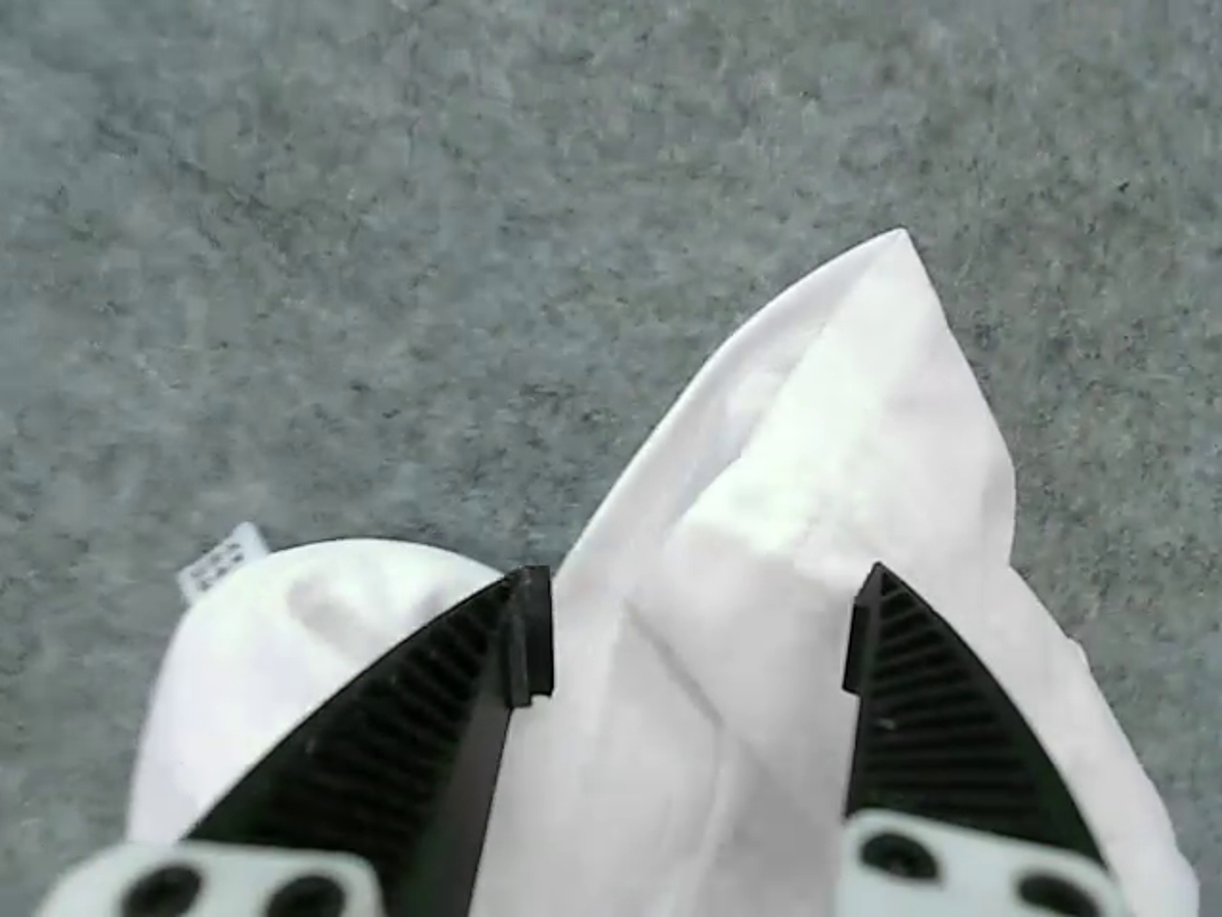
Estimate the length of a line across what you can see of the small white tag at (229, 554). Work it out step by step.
Actual span ≈ 1.6 cm
Endpoints: (179, 588), (261, 534)
Span in pixels = √((261 - 179)² + (588 - 534)²) = 98 px
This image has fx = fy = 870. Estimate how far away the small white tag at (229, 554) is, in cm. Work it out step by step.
Depth = focal length × actual span / span in pixels = 870 × 1.6 / 98 = 14.2 cm
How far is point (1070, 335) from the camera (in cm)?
17.6
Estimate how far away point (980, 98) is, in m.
0.168
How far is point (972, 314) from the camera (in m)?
0.171
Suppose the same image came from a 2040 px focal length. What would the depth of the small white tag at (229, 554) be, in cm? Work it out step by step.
Depth = focal length × actual span / span in pixels = 2040 × 1.6 / 98 = 33.3 cm
